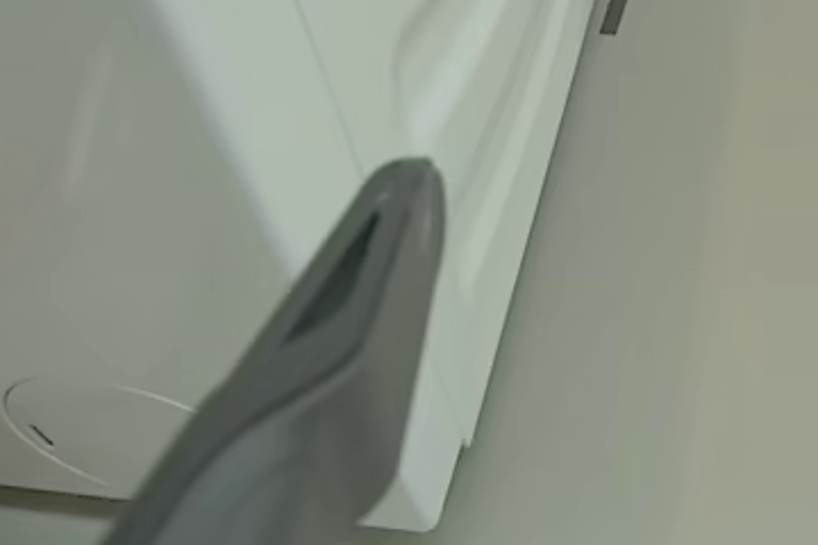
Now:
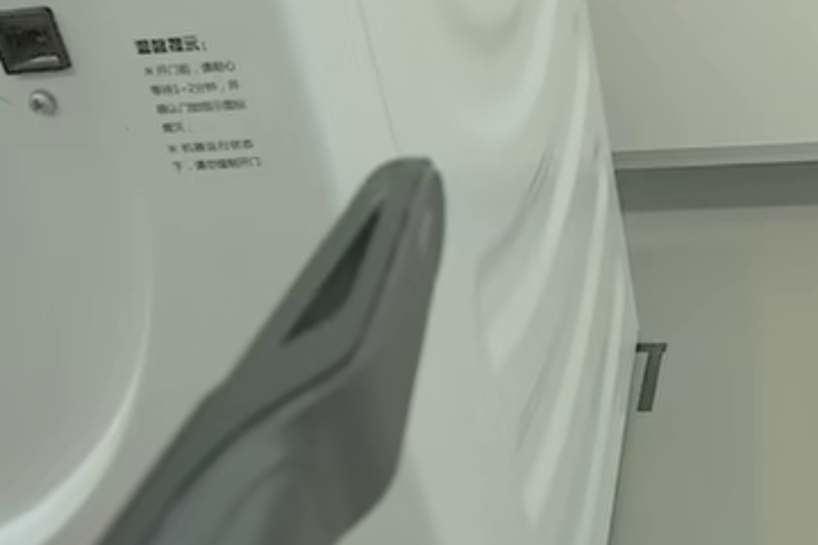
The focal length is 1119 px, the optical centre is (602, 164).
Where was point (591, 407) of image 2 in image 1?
[530, 24]
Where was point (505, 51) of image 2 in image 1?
out of view
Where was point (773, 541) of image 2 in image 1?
[732, 193]
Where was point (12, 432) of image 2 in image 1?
out of view
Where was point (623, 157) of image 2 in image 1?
out of view
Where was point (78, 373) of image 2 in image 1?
out of view
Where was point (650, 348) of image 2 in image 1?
out of view
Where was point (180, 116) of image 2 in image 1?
out of view
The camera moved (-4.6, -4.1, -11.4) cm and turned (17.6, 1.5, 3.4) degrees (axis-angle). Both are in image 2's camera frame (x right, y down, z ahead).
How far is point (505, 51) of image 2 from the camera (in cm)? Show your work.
Match in image 1: out of view, so can't triangulate
Depth by eye ≈ 53.9 cm
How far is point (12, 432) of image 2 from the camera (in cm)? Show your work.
Match in image 1: out of view, so can't triangulate
Depth by eye ≈ 41.9 cm
